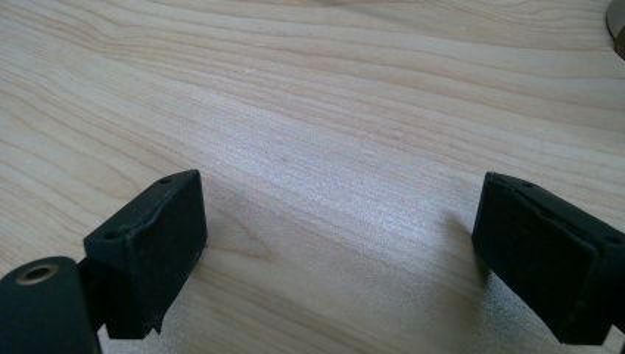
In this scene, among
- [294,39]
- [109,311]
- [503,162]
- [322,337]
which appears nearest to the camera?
[109,311]

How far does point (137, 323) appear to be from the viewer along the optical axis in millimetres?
63

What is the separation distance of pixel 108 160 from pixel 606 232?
0.14m

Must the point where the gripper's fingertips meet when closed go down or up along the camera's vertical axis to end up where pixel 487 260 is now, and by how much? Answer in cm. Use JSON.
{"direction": "down", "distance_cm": 1.7}

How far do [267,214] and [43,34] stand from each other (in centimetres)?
13.5

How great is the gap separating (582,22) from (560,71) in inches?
1.37

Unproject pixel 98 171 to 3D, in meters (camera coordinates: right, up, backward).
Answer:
(-0.075, 0.002, -0.112)

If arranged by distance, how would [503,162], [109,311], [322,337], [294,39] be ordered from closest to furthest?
[109,311] < [322,337] < [503,162] < [294,39]

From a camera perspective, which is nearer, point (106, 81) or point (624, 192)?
point (624, 192)

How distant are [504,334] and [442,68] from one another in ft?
0.32

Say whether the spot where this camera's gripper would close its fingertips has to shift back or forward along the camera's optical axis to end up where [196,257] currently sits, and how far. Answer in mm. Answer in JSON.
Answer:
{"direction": "back", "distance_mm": 17}

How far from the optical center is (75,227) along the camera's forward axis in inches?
4.05

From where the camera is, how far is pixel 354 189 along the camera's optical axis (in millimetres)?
108

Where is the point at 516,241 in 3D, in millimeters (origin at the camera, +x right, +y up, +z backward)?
(48, -15, -75)

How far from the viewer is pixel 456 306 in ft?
0.30

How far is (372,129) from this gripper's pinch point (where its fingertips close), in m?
0.03

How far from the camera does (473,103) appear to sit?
124mm

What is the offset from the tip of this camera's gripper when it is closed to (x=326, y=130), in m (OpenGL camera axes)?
(-0.003, 0.024, -0.007)

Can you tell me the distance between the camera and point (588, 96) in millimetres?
125

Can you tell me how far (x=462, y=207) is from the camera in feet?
0.34

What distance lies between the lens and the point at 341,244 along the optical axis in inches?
3.94

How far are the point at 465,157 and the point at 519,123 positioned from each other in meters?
0.03

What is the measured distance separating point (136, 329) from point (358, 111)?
9.7 cm

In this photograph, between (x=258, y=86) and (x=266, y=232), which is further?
(x=258, y=86)

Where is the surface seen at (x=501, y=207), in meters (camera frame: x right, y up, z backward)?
(0.047, -0.008, -0.079)

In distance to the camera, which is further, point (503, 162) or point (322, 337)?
point (503, 162)

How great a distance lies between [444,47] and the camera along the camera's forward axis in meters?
0.14
